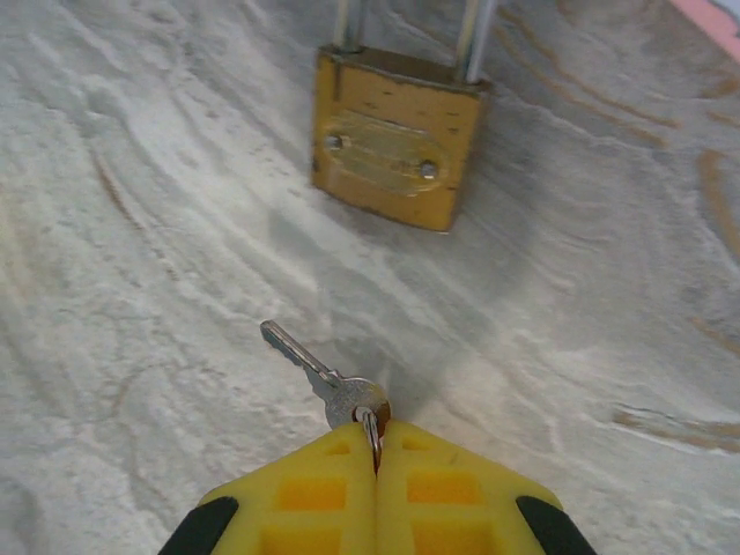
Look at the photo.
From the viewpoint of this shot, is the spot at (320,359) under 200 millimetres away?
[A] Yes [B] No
[A]
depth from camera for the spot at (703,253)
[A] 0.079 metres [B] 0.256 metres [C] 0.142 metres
[A]
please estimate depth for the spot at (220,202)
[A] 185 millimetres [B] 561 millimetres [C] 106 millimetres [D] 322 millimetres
[C]
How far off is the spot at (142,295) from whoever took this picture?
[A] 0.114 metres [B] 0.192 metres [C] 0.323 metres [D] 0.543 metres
[A]
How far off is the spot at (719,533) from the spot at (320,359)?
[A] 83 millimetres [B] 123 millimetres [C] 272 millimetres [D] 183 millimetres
[A]
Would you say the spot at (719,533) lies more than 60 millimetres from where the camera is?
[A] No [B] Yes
[B]
